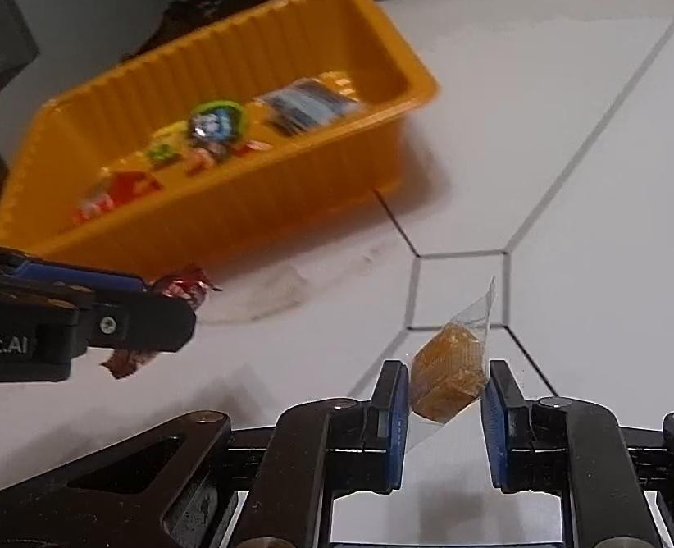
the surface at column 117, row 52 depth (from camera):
2474 mm
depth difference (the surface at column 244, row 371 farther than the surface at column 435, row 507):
75 mm
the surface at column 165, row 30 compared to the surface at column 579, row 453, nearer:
The surface at column 579, row 453
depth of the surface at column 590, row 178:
309 mm
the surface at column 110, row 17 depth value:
2394 mm
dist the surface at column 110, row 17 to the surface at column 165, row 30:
331 mm
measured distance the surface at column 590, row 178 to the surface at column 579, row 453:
265 mm
